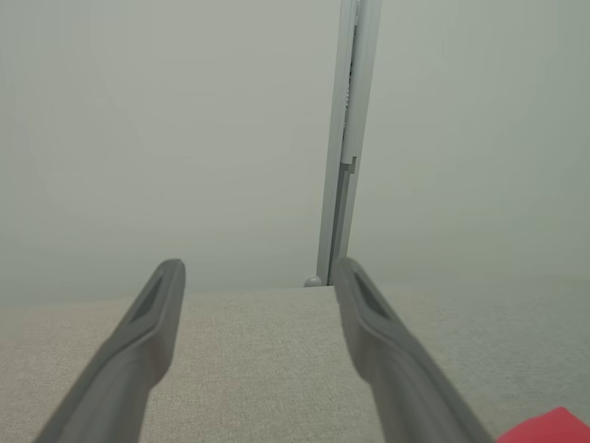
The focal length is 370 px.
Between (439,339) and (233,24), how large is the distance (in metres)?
0.561

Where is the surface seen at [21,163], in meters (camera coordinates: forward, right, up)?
(0.576, -0.446, 0.095)

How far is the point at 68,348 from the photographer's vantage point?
13.29 inches

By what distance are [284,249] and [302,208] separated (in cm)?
9.1

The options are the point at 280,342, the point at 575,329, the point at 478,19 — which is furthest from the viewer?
the point at 478,19

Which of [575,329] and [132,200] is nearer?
[575,329]

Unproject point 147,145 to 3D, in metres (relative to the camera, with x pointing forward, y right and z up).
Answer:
(0.634, -0.256, 0.132)

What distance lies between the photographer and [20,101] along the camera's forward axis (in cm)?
54.9

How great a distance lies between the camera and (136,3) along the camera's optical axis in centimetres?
56.4

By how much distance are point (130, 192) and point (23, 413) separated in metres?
0.444

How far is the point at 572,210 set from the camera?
0.933 m

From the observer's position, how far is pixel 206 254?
730 mm

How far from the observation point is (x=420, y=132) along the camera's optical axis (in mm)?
791

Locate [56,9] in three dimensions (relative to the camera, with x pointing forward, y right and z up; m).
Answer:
(0.529, -0.359, 0.320)

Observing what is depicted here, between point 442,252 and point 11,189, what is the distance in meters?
0.873

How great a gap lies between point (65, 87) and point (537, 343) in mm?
717

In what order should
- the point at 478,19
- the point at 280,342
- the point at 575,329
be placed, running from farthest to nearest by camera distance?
the point at 478,19 → the point at 575,329 → the point at 280,342

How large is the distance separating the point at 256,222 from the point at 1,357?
0.480m

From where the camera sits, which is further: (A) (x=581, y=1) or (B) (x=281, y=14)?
(A) (x=581, y=1)

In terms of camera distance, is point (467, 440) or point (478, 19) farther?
point (478, 19)

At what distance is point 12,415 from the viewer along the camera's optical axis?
0.256 meters

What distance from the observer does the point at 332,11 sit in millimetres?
666

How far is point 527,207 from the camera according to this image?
2.963 ft
